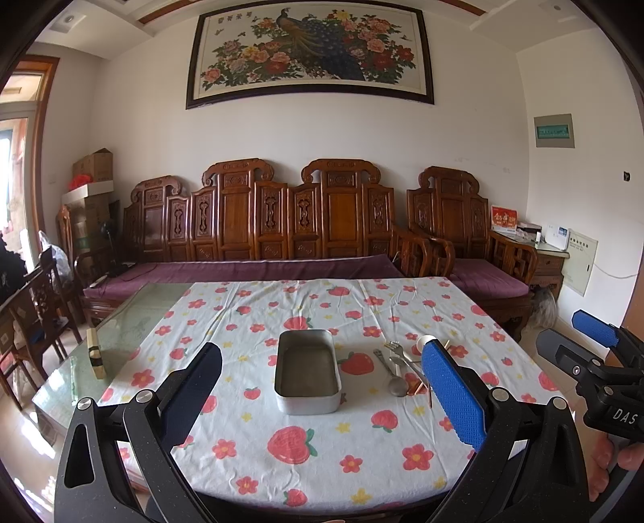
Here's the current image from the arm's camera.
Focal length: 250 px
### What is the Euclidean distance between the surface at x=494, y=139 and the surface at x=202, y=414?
The distance separating the surface at x=494, y=139 and the surface at x=202, y=414 is roughly 2.35 m.

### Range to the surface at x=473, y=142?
The surface at x=473, y=142 sits 1.44 m from the camera.

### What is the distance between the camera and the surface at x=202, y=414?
The estimated depth of the surface at x=202, y=414 from the camera is 0.38 m.

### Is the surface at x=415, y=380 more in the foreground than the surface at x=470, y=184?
Yes

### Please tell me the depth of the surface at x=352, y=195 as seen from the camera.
The surface at x=352, y=195 appears at a camera distance of 1.55 m.

